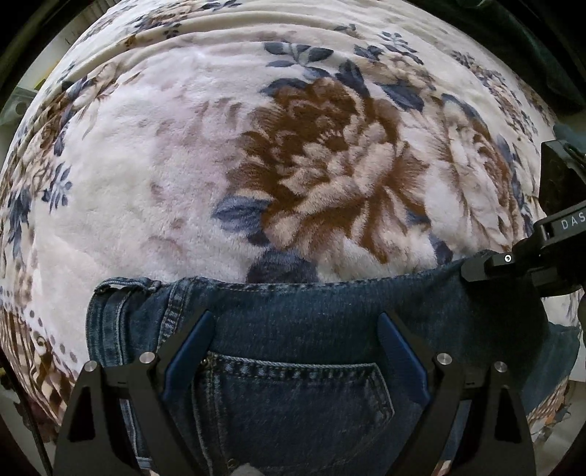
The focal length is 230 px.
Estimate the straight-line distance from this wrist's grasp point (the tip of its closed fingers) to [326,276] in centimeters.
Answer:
3.0

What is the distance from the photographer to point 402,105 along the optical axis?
173 millimetres

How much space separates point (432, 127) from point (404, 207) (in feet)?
0.37

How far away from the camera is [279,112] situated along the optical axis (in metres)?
0.16

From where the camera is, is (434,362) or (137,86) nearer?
(434,362)

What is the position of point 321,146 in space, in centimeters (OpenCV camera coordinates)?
(2.1, -7.7, 15.6)

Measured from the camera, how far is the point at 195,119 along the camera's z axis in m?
0.15

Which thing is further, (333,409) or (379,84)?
(379,84)

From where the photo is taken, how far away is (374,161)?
0.518ft

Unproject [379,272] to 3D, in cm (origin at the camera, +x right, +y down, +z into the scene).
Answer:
(5.9, 1.7, 14.5)

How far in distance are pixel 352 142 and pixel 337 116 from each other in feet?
0.10

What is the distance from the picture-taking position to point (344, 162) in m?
0.15

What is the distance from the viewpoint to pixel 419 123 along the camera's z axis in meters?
0.17

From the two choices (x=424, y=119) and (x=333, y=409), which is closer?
(x=333, y=409)

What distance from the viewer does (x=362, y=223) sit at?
14.9cm

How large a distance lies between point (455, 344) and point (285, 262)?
143mm

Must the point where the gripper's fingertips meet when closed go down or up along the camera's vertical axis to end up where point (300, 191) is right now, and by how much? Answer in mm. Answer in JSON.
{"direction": "up", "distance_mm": 74}

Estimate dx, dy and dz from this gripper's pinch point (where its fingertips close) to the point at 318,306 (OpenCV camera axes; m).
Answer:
(0.014, -0.001, -0.006)

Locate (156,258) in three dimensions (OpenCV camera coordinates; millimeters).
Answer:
(-97, 7, 136)

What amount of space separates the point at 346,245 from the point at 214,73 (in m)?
0.20

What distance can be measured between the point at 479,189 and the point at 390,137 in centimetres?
11.4

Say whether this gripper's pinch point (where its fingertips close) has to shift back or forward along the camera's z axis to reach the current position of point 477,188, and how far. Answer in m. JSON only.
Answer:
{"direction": "forward", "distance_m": 0.034}

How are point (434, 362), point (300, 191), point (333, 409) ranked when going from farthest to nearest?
point (300, 191)
point (333, 409)
point (434, 362)

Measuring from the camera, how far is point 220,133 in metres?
0.15

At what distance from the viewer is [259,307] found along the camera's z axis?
0.12m

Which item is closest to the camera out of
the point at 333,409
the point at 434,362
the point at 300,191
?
the point at 434,362

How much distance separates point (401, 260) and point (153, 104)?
26.0cm
